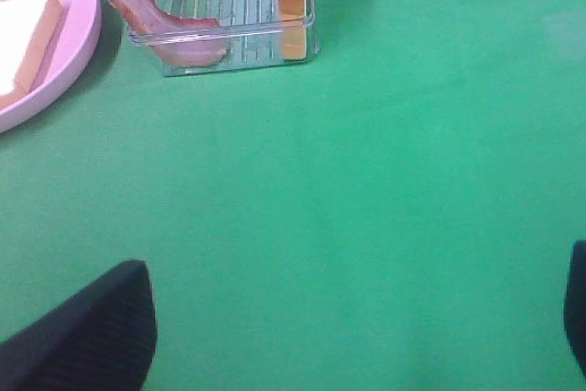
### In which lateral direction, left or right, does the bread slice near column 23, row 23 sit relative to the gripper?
Left, that's it.

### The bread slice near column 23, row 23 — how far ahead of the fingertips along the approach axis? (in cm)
Around 35.0cm forward.

